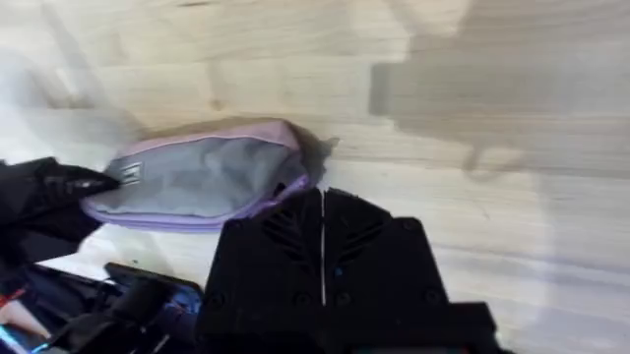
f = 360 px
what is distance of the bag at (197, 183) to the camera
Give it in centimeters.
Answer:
27.5 centimeters, roughly.
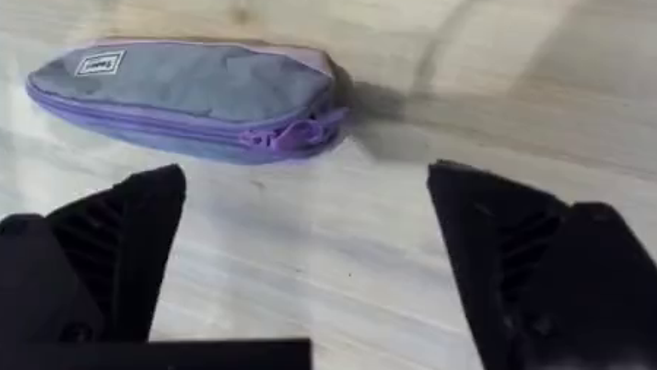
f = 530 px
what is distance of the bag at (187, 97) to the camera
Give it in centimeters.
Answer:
32.6 centimeters, roughly.
